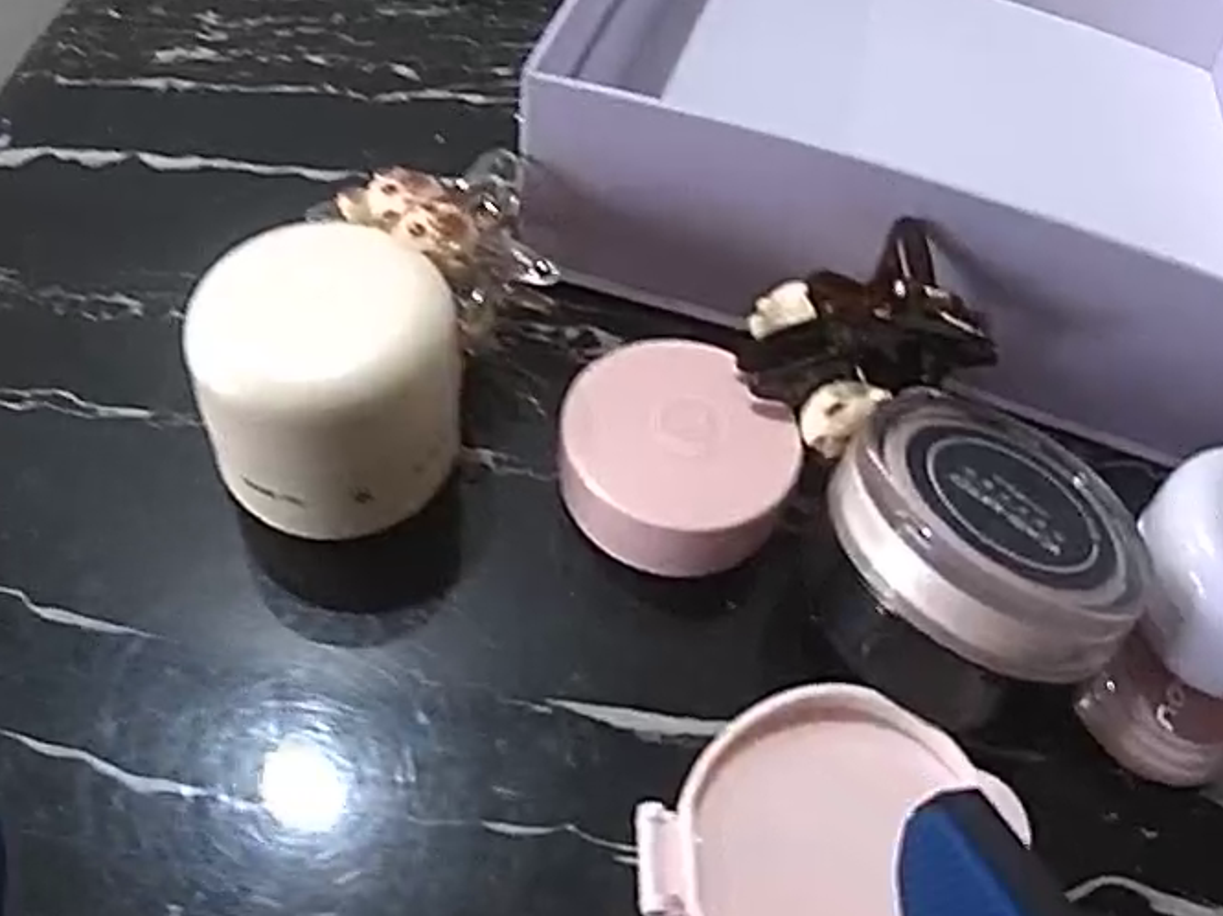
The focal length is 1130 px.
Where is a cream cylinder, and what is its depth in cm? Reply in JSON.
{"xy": [324, 341], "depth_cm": 21.0}
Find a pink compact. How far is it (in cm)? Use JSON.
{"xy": [681, 473], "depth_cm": 22.1}
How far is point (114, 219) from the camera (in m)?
0.307
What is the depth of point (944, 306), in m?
0.220
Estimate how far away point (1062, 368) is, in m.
0.241
